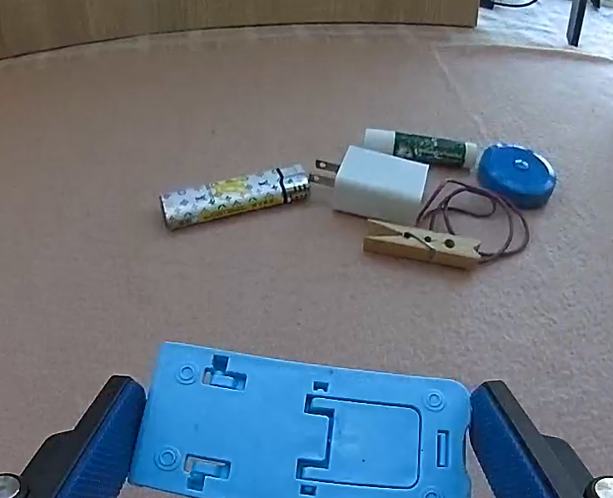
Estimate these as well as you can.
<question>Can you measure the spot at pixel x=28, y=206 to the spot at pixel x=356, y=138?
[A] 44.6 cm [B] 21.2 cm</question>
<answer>[B]</answer>
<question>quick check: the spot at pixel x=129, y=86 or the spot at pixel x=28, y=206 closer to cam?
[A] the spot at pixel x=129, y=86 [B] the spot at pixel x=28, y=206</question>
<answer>[B]</answer>
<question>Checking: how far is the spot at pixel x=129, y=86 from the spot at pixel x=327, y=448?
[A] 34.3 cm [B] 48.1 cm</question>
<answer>[A]</answer>
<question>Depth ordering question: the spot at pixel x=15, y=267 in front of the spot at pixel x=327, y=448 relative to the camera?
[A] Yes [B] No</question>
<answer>[B]</answer>
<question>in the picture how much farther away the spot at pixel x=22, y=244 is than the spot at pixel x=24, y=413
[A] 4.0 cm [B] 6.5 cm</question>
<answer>[B]</answer>
